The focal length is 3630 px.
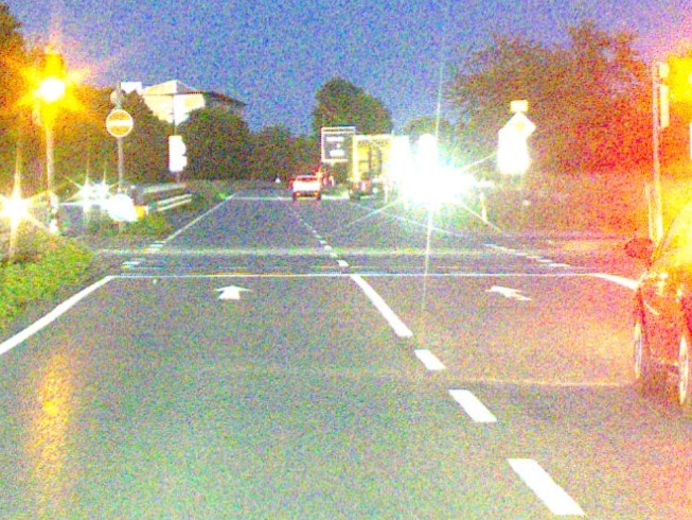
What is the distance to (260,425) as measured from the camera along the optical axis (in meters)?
21.4

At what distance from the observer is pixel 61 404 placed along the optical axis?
2306 centimetres

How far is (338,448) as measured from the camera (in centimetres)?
1961

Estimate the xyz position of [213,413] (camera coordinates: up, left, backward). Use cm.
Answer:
(-93, 81, -2223)

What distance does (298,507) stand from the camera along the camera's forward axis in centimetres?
1619

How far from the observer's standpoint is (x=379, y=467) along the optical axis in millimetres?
18430

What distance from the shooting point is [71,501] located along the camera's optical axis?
16579 millimetres

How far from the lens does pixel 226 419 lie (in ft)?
71.5

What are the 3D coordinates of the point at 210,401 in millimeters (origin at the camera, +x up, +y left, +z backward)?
(-900, 870, -23335)

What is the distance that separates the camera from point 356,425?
21420 mm

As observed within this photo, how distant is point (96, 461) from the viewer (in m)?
18.7

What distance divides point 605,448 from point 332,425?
2.32m

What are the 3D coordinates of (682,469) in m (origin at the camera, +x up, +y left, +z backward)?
(-1.04, -1.69, -18.23)
